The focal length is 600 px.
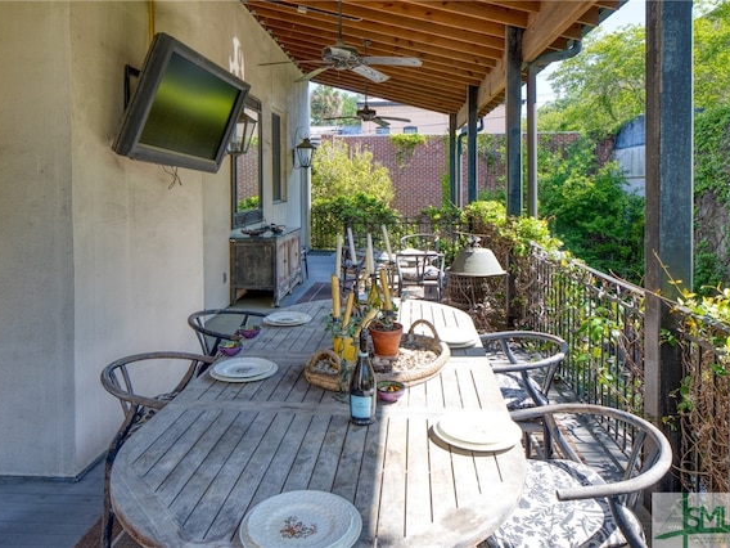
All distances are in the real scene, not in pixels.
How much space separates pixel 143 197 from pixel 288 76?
281 inches

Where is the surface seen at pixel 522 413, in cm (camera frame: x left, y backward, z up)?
(-53, -201, -47)

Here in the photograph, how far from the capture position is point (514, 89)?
5833 mm

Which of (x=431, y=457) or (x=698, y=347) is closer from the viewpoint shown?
(x=431, y=457)

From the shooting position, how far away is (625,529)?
1529 mm

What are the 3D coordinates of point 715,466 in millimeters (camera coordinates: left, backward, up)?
(-1270, -2164, -697)

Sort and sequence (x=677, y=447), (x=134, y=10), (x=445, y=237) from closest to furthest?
(x=677, y=447), (x=134, y=10), (x=445, y=237)

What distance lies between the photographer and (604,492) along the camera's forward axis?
1.51 m

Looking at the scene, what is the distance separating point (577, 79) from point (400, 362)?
65.9 ft

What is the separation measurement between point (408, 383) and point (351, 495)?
79 cm

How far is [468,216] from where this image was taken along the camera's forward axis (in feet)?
25.7

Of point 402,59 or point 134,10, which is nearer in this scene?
point 134,10

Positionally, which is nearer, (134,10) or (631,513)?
(631,513)

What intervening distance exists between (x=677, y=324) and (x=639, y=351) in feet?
1.78

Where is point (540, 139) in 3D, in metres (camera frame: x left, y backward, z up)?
(-4.43, -15.11, 3.39)

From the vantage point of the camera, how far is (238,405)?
1961mm

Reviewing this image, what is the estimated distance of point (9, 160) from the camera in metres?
2.71

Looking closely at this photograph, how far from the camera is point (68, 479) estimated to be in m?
2.79

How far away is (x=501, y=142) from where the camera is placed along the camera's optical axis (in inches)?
597

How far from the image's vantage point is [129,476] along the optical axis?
1465 mm

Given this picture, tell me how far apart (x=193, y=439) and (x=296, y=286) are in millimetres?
6660

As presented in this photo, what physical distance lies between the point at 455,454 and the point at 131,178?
8.32ft

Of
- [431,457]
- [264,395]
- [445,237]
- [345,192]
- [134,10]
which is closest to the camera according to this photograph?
[431,457]
